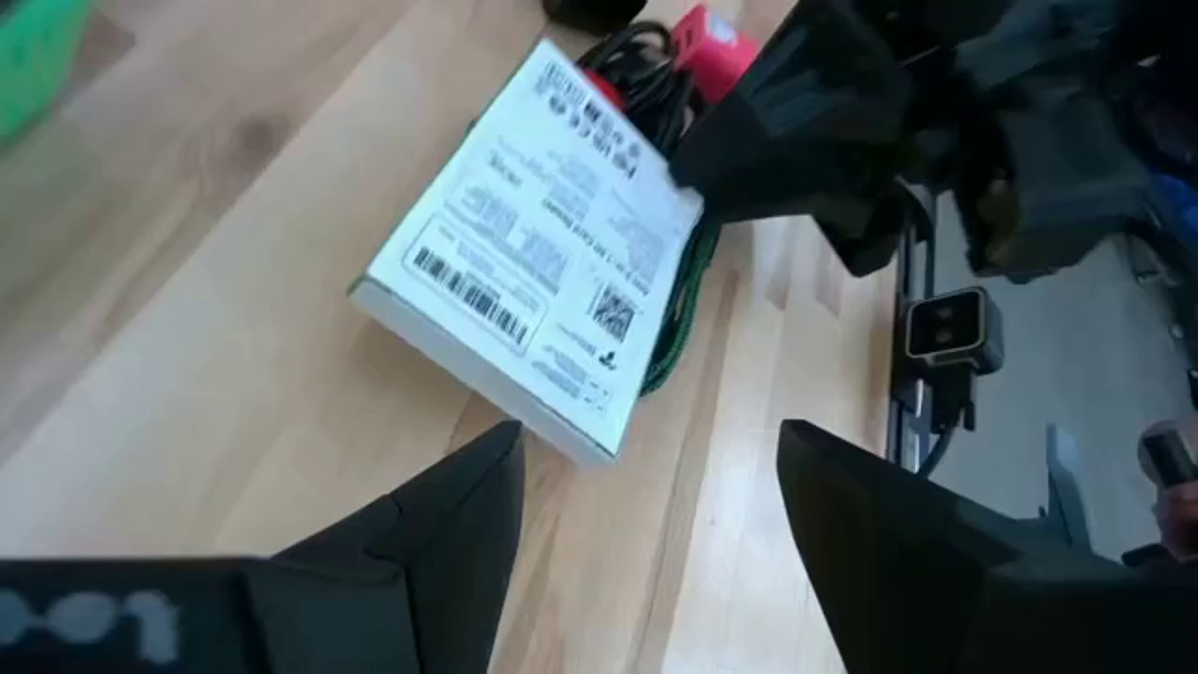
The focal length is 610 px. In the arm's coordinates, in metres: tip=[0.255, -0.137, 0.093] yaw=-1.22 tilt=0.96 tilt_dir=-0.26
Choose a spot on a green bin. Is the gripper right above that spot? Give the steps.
Green bin: pixel (47, 43)
Going straight down, the gripper lands at: (424, 504)
Offset right in the image ~ -0.107 m
Offset up in the image ~ 0.075 m
Image right, in the arm's axes = (cos(yaw), sin(yaw)) = (cos(-1.22), sin(-1.22)) = (0.344, -0.939)
Image up, in the arm's axes = (-sin(yaw), cos(yaw)) = (0.939, 0.344)
Move = offset right * image right + offset up * image up = -0.107 * (0.344, -0.939) + 0.075 * (0.939, 0.344) = (0.034, 0.126) m
Goal = tip + move = (0.255, -0.137) + (0.034, 0.126) = (0.289, -0.011) m
Distance to move = sqrt(0.034**2 + 0.126**2) = 0.131 m
Lined up (within 0.02 m)? 0.131 >= 0.02, so no
